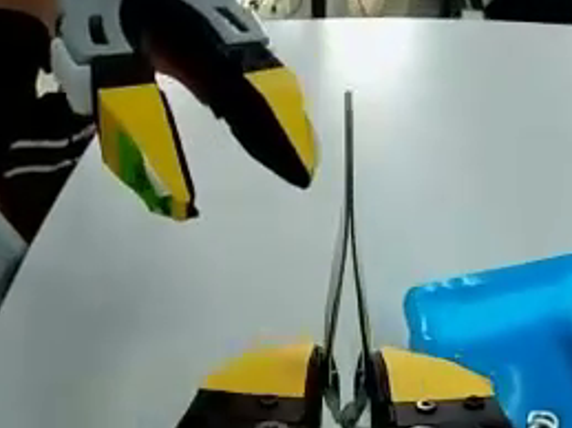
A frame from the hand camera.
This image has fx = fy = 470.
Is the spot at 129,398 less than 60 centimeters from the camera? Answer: yes
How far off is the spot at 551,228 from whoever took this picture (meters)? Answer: 0.310 meters
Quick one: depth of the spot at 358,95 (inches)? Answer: 19.5 inches
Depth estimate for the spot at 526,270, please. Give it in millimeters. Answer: 219 millimeters
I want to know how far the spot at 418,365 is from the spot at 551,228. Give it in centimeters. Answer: 26.8 centimeters
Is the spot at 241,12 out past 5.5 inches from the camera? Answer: yes
